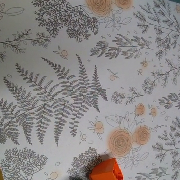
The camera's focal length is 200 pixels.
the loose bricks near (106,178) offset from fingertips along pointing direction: 10 centimeters
